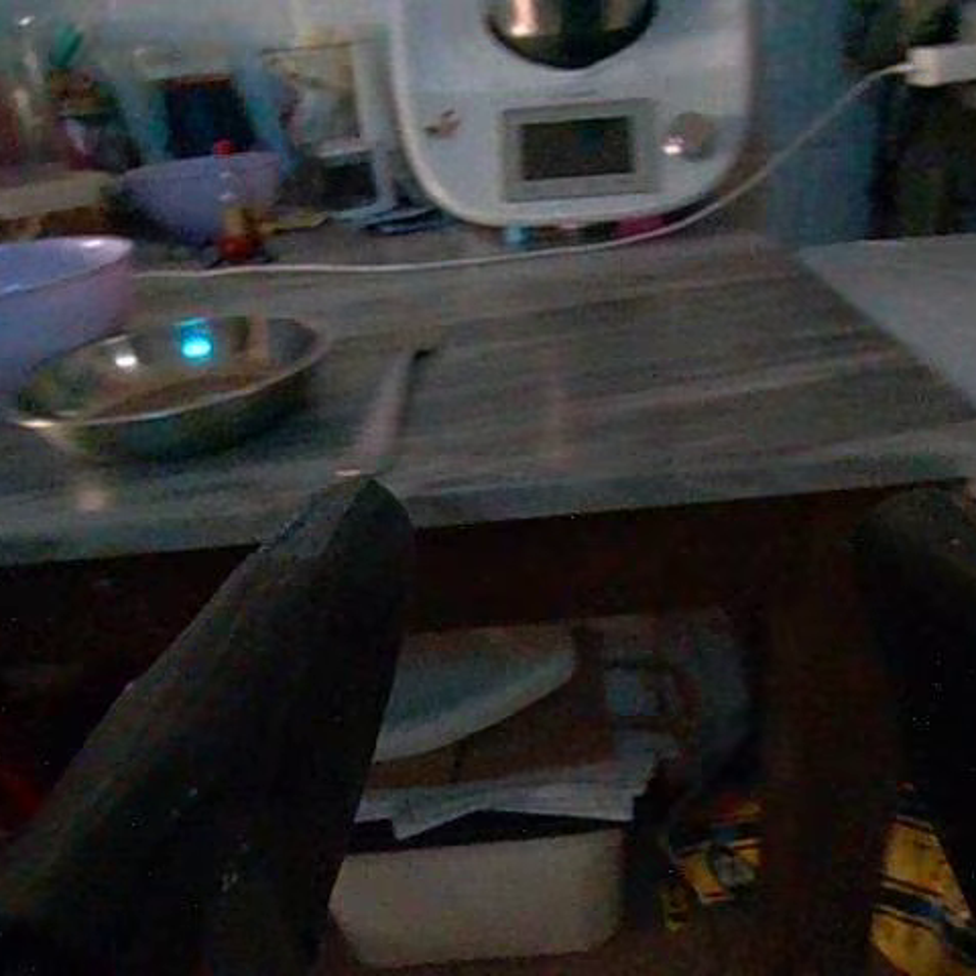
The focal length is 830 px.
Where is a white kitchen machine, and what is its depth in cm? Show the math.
Location: (572, 100)
Endpoints: (397, 114), (751, 114)
Apparent size = 751 - 397 = 354 px
Real size ≈ 28.3 cm
Depth = focal length · real size / apparent size = 830 · 28.3 / 354 = 66.4 cm
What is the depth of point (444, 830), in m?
0.76
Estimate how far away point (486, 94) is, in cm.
66.6
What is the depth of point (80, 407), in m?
0.39
